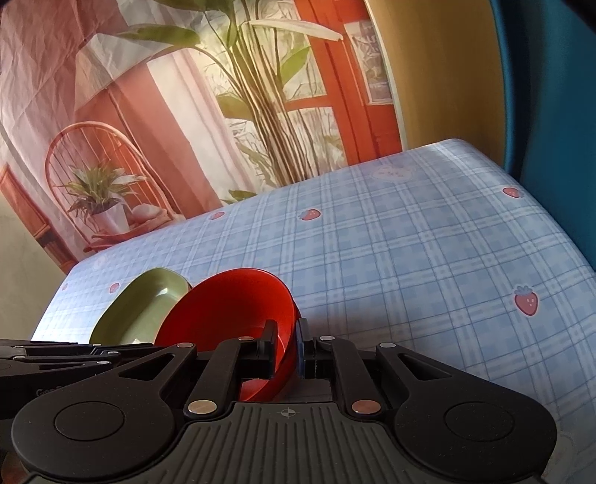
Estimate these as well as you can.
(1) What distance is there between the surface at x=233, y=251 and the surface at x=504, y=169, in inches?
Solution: roughly 22.0 in
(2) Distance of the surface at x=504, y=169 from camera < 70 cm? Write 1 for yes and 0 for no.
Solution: 1
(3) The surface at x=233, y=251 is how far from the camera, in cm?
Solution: Its depth is about 36.2 cm.
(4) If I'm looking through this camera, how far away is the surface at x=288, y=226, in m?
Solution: Looks like 0.358 m.
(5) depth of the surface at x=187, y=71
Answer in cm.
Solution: Maybe 38.6 cm.
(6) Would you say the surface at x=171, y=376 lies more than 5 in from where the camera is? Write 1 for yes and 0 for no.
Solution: 0
